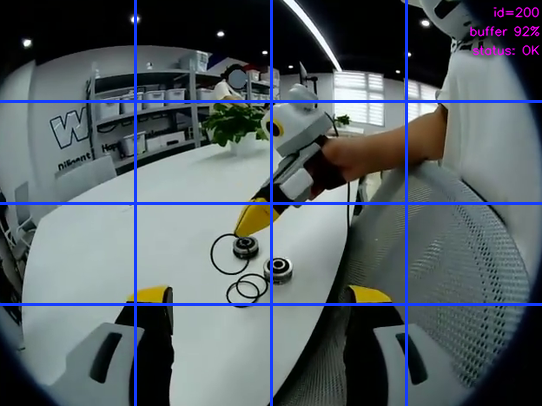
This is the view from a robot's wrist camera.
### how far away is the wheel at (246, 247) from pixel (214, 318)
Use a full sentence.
The segment joining pixel (214, 318) and the wheel at (246, 247) has a length of 12.5 cm.

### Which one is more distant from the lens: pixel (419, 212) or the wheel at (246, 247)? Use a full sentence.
Comparing how far pixel (419, 212) and the wheel at (246, 247) are from the camera, the farther is the wheel at (246, 247).

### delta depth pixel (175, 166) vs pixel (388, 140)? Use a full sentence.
Pixel (175, 166) is more remote from the camera than pixel (388, 140) by 64.1 cm.

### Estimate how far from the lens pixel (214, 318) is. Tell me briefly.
The z-distance from the camera to pixel (214, 318) is 18.5 cm.

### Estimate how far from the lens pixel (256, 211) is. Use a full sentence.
Relative to the camera, pixel (256, 211) sits at a depth of 18.4 cm.

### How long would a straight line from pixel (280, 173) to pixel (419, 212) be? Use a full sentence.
The vector from pixel (280, 173) to pixel (419, 212) has a length of 19.6 cm.

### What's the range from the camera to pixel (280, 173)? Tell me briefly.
Measured from the camera, pixel (280, 173) is 23.3 cm away.

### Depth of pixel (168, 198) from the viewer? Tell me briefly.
Measured from the camera, pixel (168, 198) is 50.0 cm away.

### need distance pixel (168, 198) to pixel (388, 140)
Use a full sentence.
Measured in 3D, the distance from pixel (168, 198) to pixel (388, 140) is 56.6 cm.

